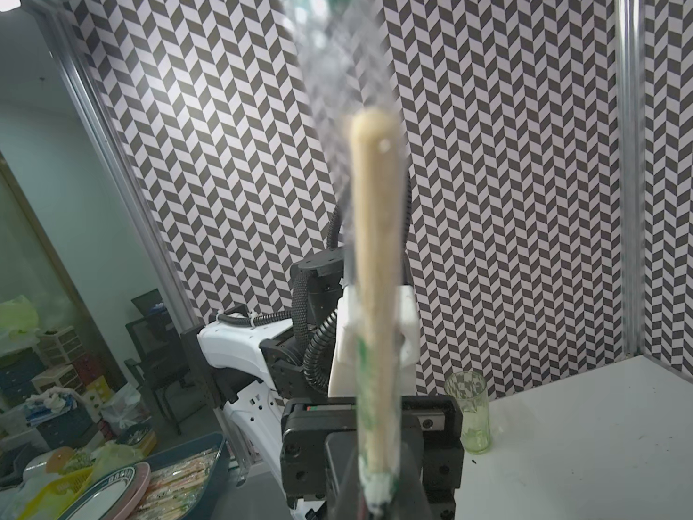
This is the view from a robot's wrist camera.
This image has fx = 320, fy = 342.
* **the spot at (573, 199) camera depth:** 66.8cm
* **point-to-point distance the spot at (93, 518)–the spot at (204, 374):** 46.5cm
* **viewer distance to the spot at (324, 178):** 64.3cm
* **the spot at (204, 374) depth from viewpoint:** 43.3cm
